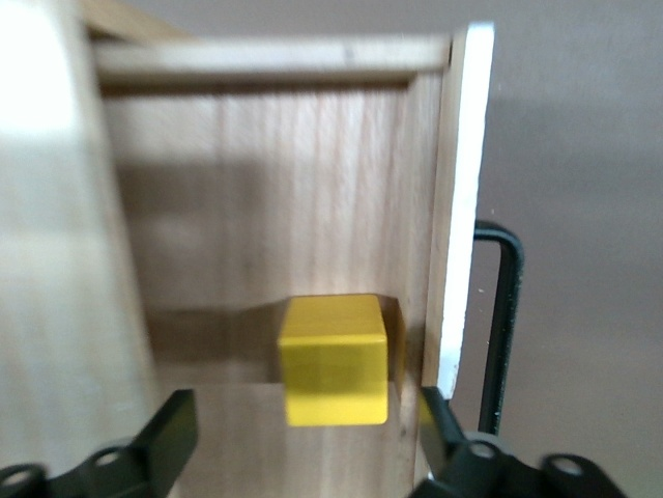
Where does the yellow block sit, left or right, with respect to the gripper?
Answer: right
